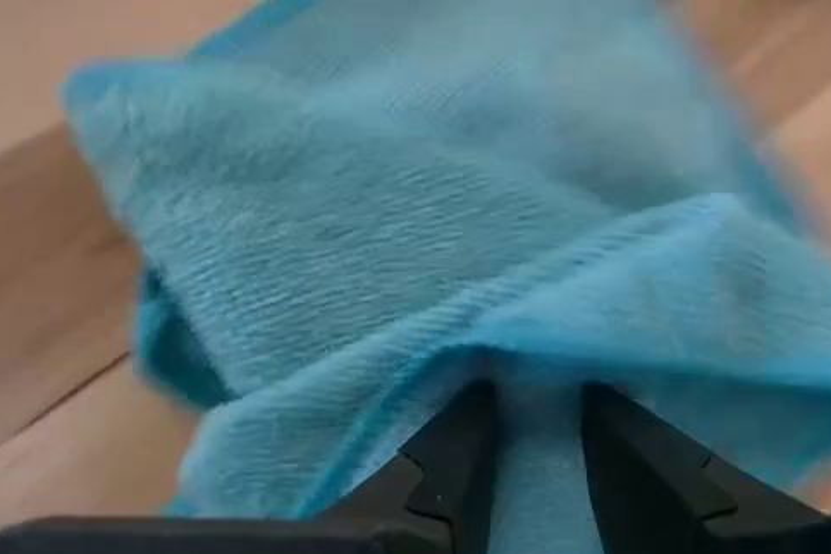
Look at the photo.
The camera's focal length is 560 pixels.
Laterally, the blue towel seen at column 508, row 295 lies away from the gripper tips by 0.8cm to the left.
Relative to the camera, the blue towel seen at column 508, row 295 sits at a depth of 10.1cm.
To line up on the blue towel seen at column 508, row 295, the camera view shows the gripper should go up.
